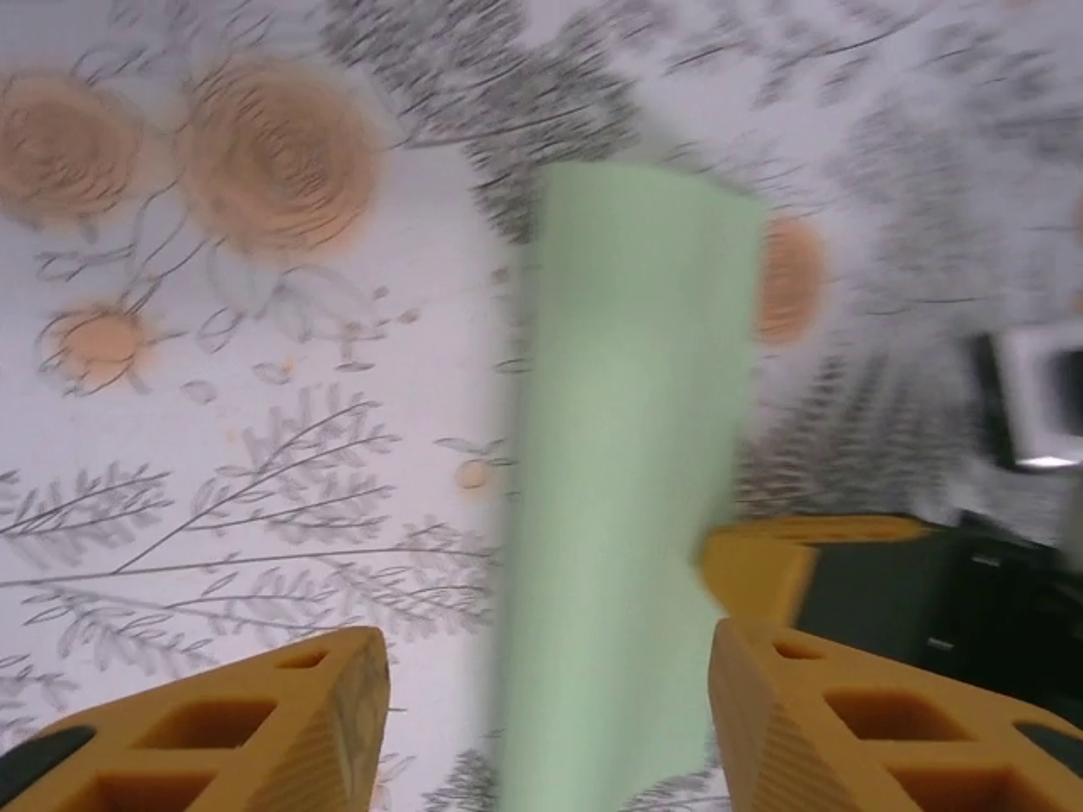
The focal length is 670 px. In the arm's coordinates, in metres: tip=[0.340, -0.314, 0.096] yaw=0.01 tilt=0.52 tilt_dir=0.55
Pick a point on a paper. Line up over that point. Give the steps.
Paper: pixel (626, 474)
Spot straight below the gripper: (398, 489)
Error right in the image: about 0.066 m
Error up in the image: about -0.005 m (as if seen from straight overhead; perspective puts the point's pixel above the landing spot)
Image right, in the arm's axes = (cos(yaw), sin(yaw)) = (cos(0.01), sin(0.01)) = (1.000, 0.010)
Image up, in the arm's axes = (-sin(yaw), cos(yaw)) = (-0.010, 1.000)
Move = error right * image right + error up * image up = 0.066 * (1.000, 0.010) + (-0.005) * (-0.010, 1.000) = (0.066, -0.004) m
New position = tip + move = (0.340, -0.314) + (0.066, -0.004) = (0.406, -0.318) m
Length of the move = sqrt(0.066^2 + (-0.004)^2) = 0.066 m
Already lined up (within 0.02 m)? 0.066 >= 0.02, so no
